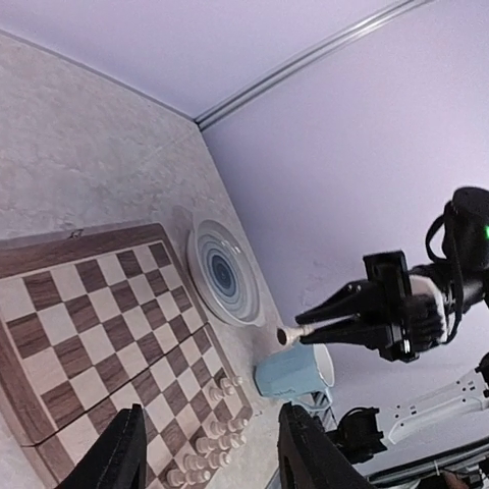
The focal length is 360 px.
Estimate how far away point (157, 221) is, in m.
0.516
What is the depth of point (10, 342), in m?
0.229
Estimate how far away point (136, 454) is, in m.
0.082
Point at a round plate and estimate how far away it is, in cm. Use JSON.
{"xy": [218, 262], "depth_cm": 59.8}
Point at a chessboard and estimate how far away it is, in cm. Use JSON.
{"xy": [87, 326], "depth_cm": 29.7}
